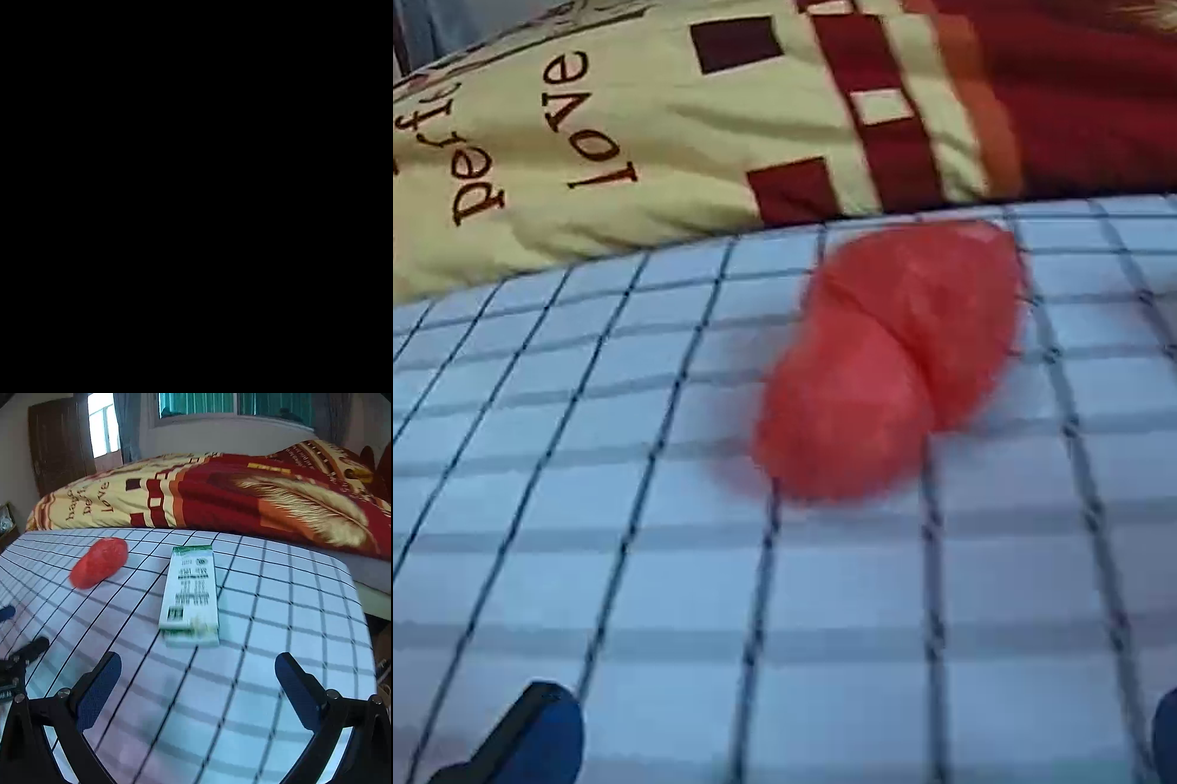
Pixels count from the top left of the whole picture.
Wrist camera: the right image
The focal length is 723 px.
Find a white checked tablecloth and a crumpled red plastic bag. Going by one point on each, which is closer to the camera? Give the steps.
White checked tablecloth: at (765, 689), depth ~ 16.9 cm
Crumpled red plastic bag: at (895, 364), depth ~ 19.1 cm
Comparison: 16.9 < 19.1
Closer: white checked tablecloth
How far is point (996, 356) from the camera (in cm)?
21.2
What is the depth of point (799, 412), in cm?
19.2
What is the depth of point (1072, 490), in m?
0.20
